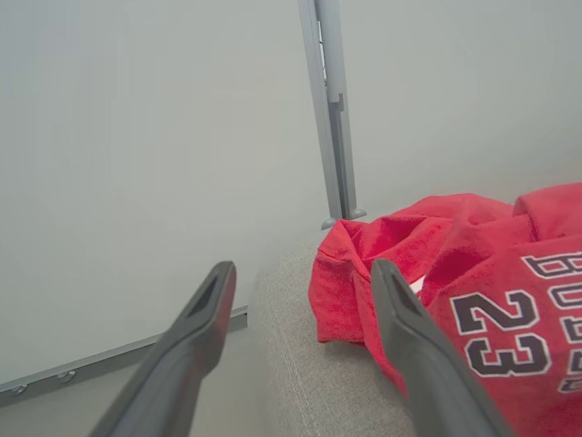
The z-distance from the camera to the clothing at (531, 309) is 0.125 metres.
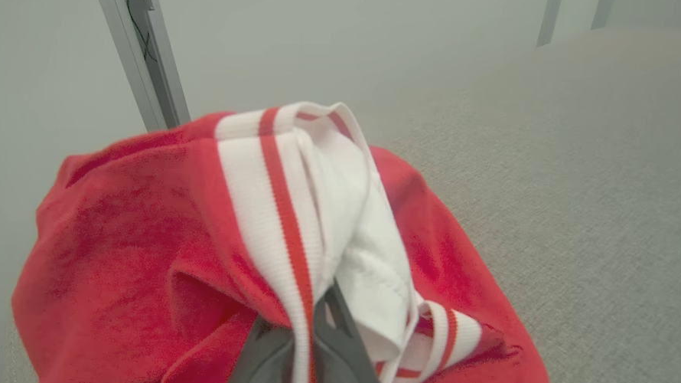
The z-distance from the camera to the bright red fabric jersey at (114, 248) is 0.099 metres.
